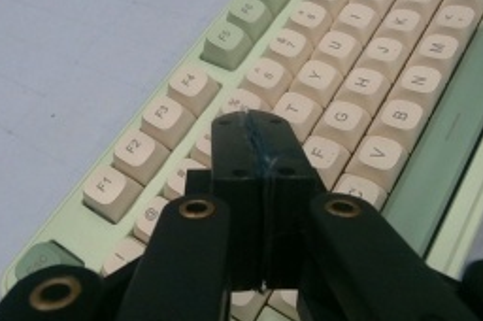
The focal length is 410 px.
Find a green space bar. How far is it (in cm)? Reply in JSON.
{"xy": [419, 197], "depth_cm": 13.9}
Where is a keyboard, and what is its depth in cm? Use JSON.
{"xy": [387, 44], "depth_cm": 17.2}
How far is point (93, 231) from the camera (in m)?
0.16
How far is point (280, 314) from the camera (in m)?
0.13
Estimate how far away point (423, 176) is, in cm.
14.2
